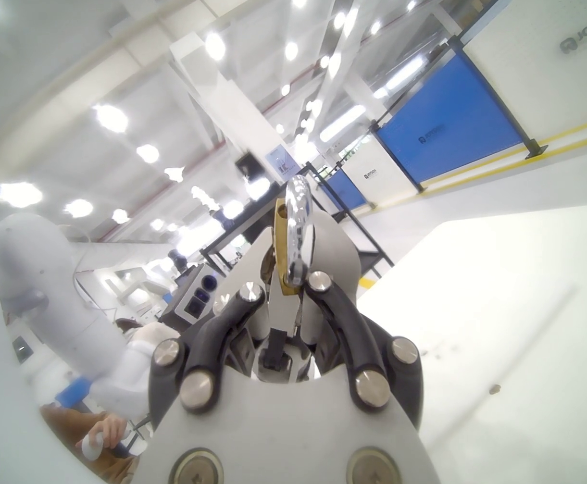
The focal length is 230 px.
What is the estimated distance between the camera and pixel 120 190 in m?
3.800

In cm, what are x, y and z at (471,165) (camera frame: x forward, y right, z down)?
(236.0, 190.7, -81.7)

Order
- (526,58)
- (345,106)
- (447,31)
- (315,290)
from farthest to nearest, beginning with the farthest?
1. (345,106)
2. (447,31)
3. (526,58)
4. (315,290)

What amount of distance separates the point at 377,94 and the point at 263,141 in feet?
12.538

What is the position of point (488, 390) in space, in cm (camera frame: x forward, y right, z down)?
(25.6, 22.7, 17.3)

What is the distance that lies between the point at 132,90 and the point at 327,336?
354.6 cm

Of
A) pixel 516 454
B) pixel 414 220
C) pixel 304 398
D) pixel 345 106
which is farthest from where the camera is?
pixel 345 106

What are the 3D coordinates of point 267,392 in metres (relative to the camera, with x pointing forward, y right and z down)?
(0.064, -0.007, 0.041)

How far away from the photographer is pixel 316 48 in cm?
396.2

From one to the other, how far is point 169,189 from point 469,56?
4.941 meters

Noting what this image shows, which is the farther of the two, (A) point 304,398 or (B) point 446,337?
(B) point 446,337

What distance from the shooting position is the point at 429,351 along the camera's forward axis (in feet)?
1.177

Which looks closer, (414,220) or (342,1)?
(414,220)

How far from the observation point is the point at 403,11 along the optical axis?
3874 millimetres

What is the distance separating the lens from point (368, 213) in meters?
4.055

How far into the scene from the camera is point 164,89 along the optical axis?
108.84 inches

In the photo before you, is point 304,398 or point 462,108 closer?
point 304,398

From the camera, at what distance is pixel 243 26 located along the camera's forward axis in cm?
273.4

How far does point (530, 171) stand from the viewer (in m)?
1.573

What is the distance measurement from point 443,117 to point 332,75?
3165mm

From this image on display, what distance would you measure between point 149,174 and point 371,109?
181.53 inches

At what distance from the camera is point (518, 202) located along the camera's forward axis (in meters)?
1.464

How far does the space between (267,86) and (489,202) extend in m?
3.988
